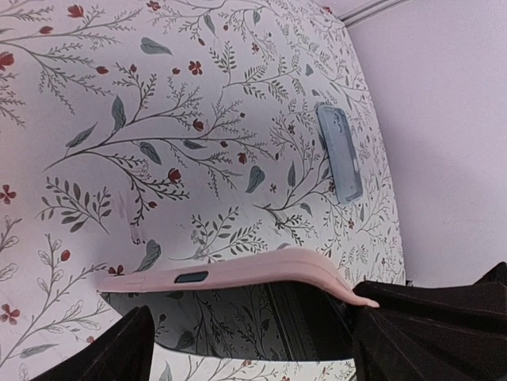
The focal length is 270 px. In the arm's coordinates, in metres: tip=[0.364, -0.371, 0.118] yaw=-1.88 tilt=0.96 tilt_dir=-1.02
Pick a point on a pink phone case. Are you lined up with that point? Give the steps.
Pink phone case: at (291, 263)
Spot straight below the gripper: (234, 318)
Gap right in the image ≈ -0.004 m
Gap up in the image ≈ 0.024 m
Image right, in the arm's axes = (cos(yaw), sin(yaw)) = (cos(-1.88), sin(-1.88)) = (-0.304, -0.953)
Image up, in the arm's axes = (-sin(yaw), cos(yaw)) = (0.953, -0.304)
Move = gap right × image right + gap up × image up = -0.004 × (-0.304, -0.953) + 0.024 × (0.953, -0.304) = (0.024, -0.003) m
New position = tip + move = (0.364, -0.371) + (0.024, -0.003) = (0.388, -0.374) m
Distance to move = √(0.024² + (-0.003)²) = 0.024 m
Lined up (within 0.02 m)? 0.024 ≥ 0.02, so no
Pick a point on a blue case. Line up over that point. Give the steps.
Blue case: at (344, 164)
Spot straight below the gripper: (234, 318)
Gap right in the image ≈ 0.292 m
Gap up in the image ≈ 0.151 m
Image right, in the arm's axes = (cos(yaw), sin(yaw)) = (cos(-1.88), sin(-1.88)) = (-0.304, -0.953)
Image up, in the arm's axes = (-sin(yaw), cos(yaw)) = (0.953, -0.304)
Move = gap right × image right + gap up × image up = 0.292 × (-0.304, -0.953) + 0.151 × (0.953, -0.304) = (0.055, -0.324) m
New position = tip + move = (0.364, -0.371) + (0.055, -0.324) = (0.419, -0.695) m
Distance to move = √(0.055² + (-0.324)²) = 0.329 m
Lined up already (within 0.02 m)? 0.329 ≥ 0.02, so no
